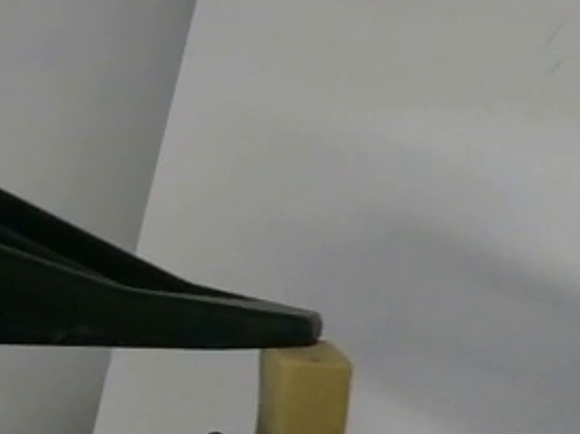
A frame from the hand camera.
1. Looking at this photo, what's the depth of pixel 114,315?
Estimated at 0.14 m.
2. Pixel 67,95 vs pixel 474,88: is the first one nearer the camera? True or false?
false
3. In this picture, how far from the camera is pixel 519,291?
Close to 0.38 m.
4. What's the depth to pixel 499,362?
Approximately 0.38 m.
